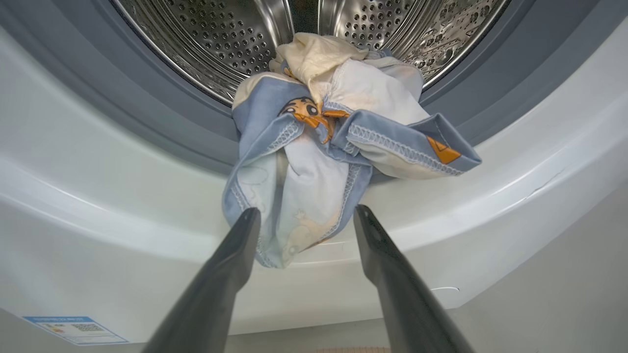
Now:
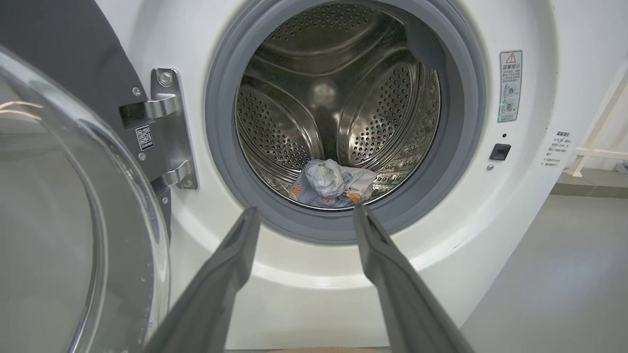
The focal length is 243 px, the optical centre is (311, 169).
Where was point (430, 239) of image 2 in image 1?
[472, 180]
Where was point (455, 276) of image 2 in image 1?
[492, 235]
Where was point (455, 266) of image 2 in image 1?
[500, 221]
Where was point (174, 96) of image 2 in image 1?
out of view
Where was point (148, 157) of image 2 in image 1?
out of view
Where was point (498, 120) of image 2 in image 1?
out of view
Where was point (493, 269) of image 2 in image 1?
[545, 221]
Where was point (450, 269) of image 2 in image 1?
[491, 226]
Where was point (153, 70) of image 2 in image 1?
out of view
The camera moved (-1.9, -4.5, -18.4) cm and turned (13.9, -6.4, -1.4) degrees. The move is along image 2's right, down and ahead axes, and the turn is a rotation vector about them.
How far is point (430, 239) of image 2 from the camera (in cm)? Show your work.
In image 1: (472, 180)
Lens distortion: small
Without the rotation = (472, 180) rotated by (-13.9, 6.4, 1.4) degrees = (522, 250)
Disparity in x = 522 − 430 = 92 px
Pixels from centre = 522 − 311 = 211 px
Depth = (focal length × move right − pixels from centre × move ahead) ÷ disparity = (243 × (-1.9) − 211 × (-18.4)) ÷ 92 = (-461.7 − (-3882.4)) ÷ 92 = 3420.7 ÷ 92 = 37.2 cm
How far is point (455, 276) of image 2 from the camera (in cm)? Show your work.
In image 1: (492, 235)
Lens distortion: small
Without the rotation = (492, 235) rotated by (-13.9, 6.4, 1.4) degrees = (561, 322)
Disparity in x = 561 − 455 = 106 px
Pixels from centre = 561 − 311 = 250 px
Depth = (focal length × move right − pixels from centre × move ahead) ÷ disparity = (243 × (-1.9) − 250 × (-18.4)) ÷ 106 = (-461.7 − (-4600)) ÷ 106 = 4138.3 ÷ 106 = 39.0 cm
